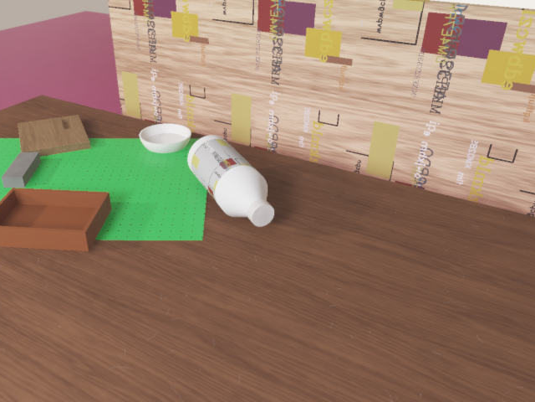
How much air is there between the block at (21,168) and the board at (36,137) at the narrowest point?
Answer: 0.010 m
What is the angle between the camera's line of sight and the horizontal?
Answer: 31°
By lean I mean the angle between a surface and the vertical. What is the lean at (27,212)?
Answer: 90°
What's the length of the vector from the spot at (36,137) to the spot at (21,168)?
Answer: 0.121 m
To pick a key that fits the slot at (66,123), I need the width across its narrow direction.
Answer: 0.014 m
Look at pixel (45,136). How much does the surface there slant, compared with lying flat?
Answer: 0°
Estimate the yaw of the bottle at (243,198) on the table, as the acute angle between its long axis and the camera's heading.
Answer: 29°
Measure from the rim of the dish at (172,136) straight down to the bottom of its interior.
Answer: 0.015 m
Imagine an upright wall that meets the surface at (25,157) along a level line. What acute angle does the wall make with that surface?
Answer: 90°
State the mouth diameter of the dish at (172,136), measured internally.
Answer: 0.082 m
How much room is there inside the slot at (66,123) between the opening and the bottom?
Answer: 0.005 m
